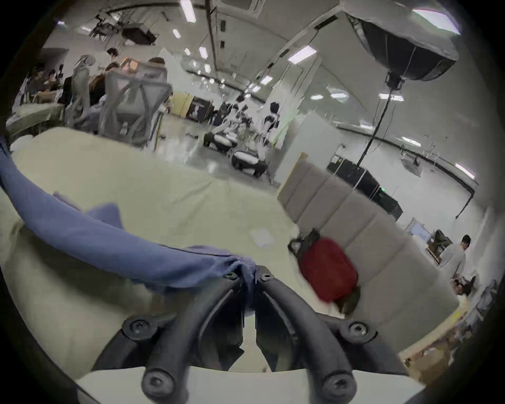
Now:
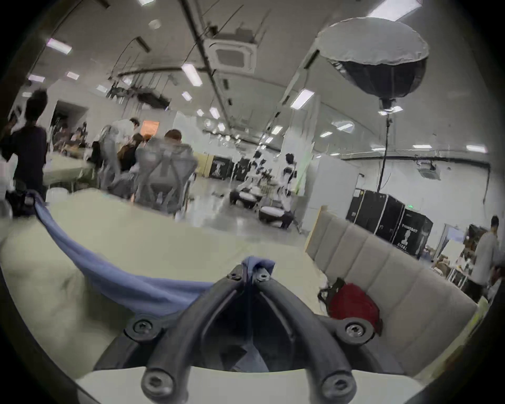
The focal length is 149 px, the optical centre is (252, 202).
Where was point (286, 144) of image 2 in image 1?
[273, 96]
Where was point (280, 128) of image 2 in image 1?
[270, 79]
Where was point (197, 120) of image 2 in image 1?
[182, 59]
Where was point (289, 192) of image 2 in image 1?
[266, 142]
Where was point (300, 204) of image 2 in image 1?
[275, 157]
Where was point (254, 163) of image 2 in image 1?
[235, 107]
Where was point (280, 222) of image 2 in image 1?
[253, 170]
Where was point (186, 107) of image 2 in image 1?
[173, 45]
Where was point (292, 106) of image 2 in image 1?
[289, 59]
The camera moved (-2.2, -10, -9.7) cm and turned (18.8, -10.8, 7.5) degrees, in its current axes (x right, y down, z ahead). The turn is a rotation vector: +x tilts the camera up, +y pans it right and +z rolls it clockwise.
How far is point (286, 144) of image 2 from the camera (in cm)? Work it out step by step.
Match in image 1: (273, 96)
Lens distortion: too large to triangulate
Depth ≈ 555.3 cm
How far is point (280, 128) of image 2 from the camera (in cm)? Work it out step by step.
Match in image 1: (270, 79)
Lens distortion: too large to triangulate
Depth ≈ 647.7 cm
